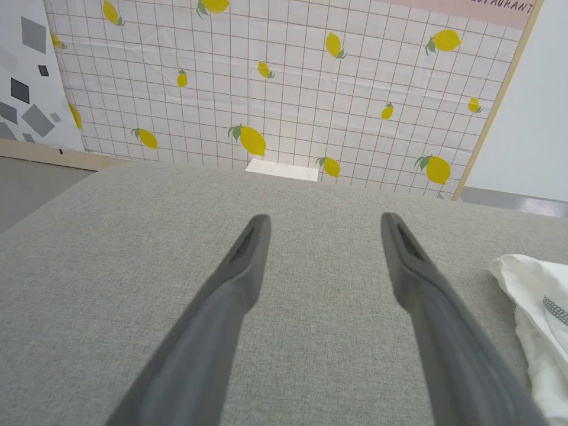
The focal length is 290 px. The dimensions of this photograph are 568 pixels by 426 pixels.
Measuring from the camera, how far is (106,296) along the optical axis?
0.24 metres

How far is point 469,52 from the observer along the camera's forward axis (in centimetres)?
69.1

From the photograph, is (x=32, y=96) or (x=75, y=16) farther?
(x=32, y=96)

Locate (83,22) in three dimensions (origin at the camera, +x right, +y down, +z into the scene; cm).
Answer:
(-55.5, -52.6, 81.2)

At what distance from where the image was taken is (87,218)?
1.091 feet

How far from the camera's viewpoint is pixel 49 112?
99.1 centimetres

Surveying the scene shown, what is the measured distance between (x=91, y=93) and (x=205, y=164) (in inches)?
15.59

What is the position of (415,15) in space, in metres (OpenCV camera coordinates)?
(0.326, -0.496, 0.672)

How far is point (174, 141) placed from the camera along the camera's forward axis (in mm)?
979

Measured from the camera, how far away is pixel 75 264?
0.27 meters

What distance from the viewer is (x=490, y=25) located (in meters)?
0.65

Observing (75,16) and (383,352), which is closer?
(383,352)

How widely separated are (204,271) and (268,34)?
717mm

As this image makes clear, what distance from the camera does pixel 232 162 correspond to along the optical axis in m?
0.99

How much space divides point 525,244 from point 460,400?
0.37 m

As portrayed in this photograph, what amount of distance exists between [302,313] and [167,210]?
20.6 centimetres

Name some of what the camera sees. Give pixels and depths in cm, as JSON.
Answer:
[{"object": "lemon-printed grid wall panel", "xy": [291, 89], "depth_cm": 82.3}]

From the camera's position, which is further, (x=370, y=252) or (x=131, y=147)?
(x=131, y=147)
